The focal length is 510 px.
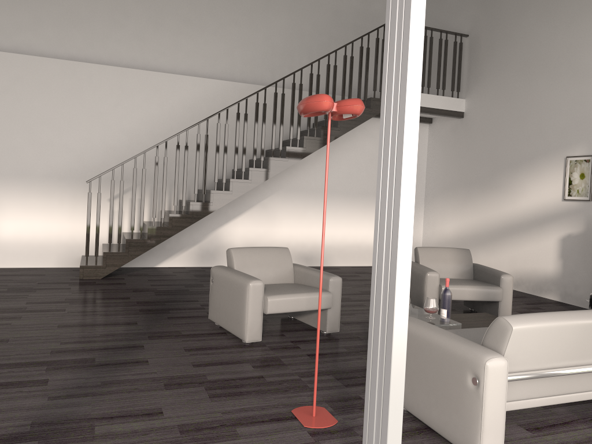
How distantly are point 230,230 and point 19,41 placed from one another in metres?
4.43

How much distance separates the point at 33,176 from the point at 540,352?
693 cm

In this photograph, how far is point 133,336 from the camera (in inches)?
167

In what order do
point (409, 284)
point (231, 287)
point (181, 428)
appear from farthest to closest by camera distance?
point (231, 287)
point (181, 428)
point (409, 284)

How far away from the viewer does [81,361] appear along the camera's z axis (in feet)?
11.9

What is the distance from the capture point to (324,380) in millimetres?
3476

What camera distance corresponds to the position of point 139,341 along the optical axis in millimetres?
4136

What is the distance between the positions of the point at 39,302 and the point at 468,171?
261 inches

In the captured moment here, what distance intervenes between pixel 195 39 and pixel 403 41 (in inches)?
315

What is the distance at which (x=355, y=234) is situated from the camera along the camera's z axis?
9.19 metres

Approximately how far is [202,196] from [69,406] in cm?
503

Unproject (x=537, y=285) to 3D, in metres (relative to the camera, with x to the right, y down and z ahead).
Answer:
(3.37, 1.16, 7.15)

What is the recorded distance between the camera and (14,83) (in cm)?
715

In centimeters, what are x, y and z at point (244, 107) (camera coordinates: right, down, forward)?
(-84, -154, 836)

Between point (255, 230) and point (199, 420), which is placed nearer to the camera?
point (199, 420)

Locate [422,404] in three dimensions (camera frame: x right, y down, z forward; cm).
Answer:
(69, 112, 282)

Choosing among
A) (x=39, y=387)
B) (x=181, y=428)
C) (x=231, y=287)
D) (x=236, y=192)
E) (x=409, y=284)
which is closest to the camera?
(x=409, y=284)

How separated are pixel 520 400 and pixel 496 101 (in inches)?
247

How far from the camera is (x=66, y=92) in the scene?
7396 millimetres

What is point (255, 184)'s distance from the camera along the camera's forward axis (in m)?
7.44

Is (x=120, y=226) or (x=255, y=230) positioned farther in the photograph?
(x=255, y=230)

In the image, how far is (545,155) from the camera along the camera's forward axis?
23.3ft

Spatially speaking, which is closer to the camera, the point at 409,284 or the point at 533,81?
the point at 409,284
